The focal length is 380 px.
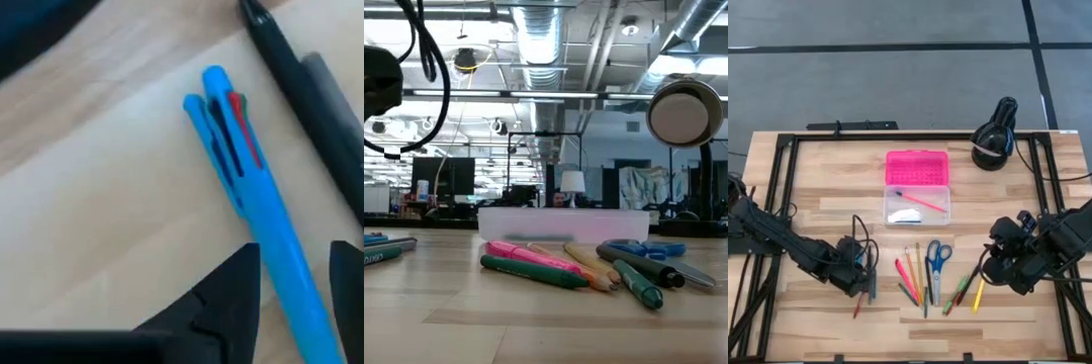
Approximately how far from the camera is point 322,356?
0.413 ft

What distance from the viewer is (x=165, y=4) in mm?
134

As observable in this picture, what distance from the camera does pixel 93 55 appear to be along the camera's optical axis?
13.6cm

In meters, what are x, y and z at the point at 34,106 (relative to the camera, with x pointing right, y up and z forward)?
(-0.047, 0.025, 0.138)

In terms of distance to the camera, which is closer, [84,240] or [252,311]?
[252,311]

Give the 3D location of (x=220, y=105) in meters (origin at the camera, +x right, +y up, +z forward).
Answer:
(0.013, 0.025, 0.127)

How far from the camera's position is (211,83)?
0.128 m

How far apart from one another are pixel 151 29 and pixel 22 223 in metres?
0.078

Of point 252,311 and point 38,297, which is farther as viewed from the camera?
point 38,297

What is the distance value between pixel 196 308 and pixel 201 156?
7.5 cm

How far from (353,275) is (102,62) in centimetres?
10.5

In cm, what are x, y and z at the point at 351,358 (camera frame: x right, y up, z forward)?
(3.9, -4.1, 8.0)

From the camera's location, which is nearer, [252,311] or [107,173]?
[252,311]

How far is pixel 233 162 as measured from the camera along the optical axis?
12.8 centimetres

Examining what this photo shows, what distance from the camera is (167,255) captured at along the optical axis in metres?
0.138

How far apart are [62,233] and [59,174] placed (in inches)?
0.79

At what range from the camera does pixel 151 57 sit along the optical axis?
0.444 ft

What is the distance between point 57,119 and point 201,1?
63mm

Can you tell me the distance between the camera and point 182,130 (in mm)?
136

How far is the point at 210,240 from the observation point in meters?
0.137
